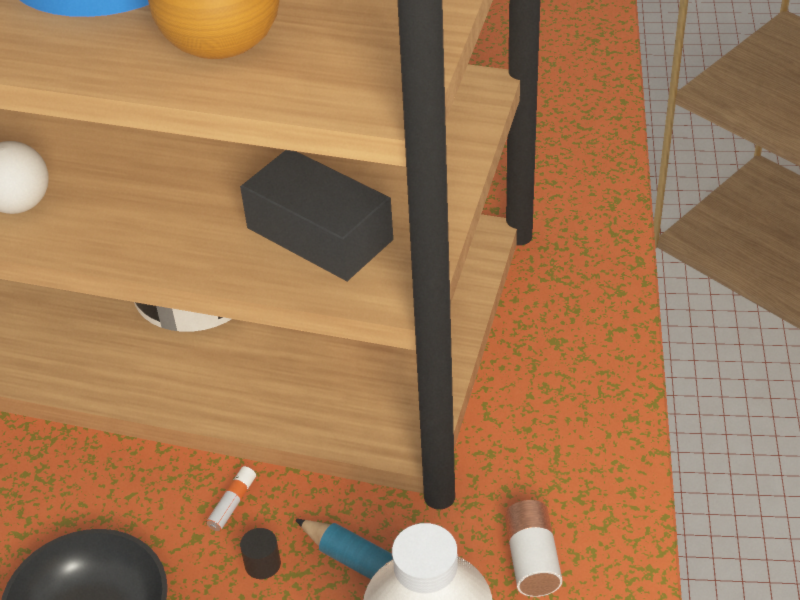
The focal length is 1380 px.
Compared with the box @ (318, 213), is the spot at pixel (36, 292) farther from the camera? yes
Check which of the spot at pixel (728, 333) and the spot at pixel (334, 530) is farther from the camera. spot at pixel (728, 333)
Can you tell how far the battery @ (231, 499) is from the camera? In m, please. 0.843
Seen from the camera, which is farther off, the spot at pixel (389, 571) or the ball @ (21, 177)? ball @ (21, 177)
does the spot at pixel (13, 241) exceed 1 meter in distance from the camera no
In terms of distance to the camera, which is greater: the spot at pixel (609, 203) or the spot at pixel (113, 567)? spot at pixel (609, 203)
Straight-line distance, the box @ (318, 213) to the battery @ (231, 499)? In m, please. 0.195
